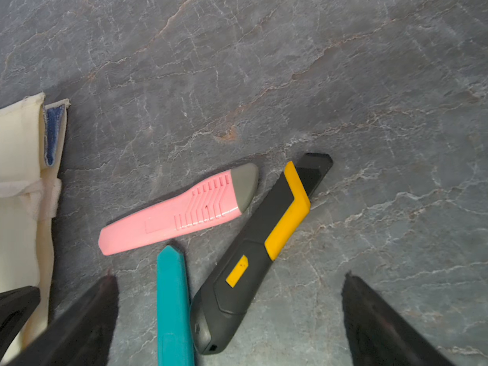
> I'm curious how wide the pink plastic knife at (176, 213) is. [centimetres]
About 2.9 centimetres across.
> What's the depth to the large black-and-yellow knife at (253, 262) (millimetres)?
177 millimetres or so.
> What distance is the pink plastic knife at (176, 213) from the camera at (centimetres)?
Around 21.0 centimetres.
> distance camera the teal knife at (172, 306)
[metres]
Depth: 0.197 metres.
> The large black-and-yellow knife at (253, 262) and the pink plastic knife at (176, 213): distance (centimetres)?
roughly 7.1 centimetres
